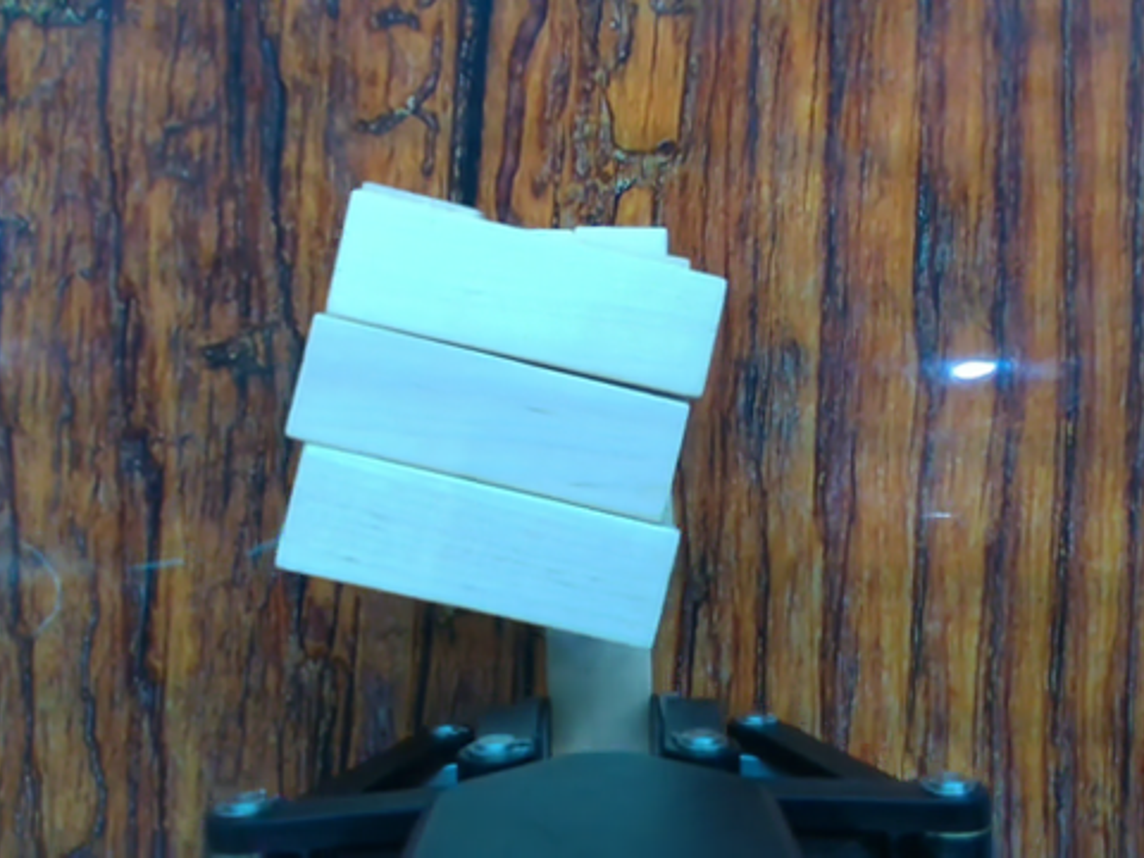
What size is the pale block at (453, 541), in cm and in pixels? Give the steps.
Real size ≈ 7.5 cm
Endpoints: (290, 505), (667, 589)
Size in the image = √((667 − 290)² + (589 − 505)²) = 386 px
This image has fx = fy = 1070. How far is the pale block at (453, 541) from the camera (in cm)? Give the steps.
Depth = focal length × real size / size in the image = 1070 × 7.5 / 386 = 20.8 cm
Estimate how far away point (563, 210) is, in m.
0.299
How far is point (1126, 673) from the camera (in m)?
0.313
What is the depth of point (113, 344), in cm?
29.0
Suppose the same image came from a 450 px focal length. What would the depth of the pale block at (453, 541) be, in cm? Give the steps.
Depth = focal length × real size / size in the image = 450 × 7.5 / 386 = 8.7 cm
